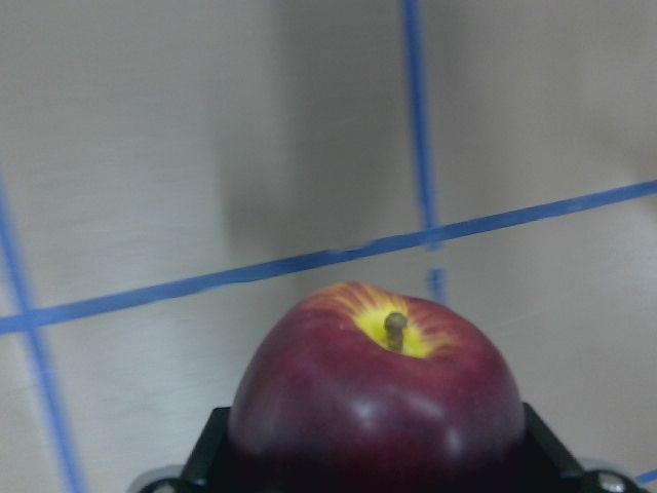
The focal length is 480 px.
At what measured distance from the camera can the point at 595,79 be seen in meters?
0.301

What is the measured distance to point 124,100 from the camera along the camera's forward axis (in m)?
0.254

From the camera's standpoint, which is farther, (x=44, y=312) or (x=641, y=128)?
(x=641, y=128)

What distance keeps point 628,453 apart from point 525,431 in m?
0.323

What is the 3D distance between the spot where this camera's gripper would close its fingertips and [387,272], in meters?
0.150

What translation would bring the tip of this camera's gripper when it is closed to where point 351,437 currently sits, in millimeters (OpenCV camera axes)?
(-7, -11, -42)

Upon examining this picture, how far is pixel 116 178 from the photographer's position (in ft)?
0.856

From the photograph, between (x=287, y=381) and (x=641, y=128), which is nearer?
(x=287, y=381)

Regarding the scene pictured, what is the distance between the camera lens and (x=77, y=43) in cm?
24.4

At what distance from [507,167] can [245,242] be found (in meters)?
0.171

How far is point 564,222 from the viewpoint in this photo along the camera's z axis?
1.046 feet

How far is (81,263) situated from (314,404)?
0.656 ft

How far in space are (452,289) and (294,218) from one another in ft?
0.378

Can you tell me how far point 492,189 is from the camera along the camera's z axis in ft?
0.998

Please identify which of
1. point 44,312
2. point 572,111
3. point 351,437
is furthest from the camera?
point 572,111

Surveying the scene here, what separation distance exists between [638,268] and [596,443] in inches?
5.47

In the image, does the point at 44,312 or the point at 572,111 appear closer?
the point at 44,312

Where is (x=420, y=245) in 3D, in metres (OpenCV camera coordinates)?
(0.057, -0.002, 0.303)

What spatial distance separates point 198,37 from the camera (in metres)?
0.254

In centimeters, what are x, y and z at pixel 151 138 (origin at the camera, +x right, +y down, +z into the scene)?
(-9.8, -6.0, 26.0)

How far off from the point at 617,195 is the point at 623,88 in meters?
0.069

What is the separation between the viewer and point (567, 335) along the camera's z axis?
1.111ft

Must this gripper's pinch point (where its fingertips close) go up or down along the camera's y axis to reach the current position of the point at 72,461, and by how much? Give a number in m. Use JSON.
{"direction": "down", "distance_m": 0.072}

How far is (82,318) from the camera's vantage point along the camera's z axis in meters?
0.273

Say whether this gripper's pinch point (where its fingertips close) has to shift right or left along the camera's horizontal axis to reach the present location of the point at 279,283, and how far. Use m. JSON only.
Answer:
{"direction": "left", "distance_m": 0.044}

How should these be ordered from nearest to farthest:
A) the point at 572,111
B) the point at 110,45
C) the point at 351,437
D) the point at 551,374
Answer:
the point at 351,437 < the point at 110,45 < the point at 572,111 < the point at 551,374

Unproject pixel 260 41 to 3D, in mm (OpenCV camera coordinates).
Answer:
(-39, -113, 260)
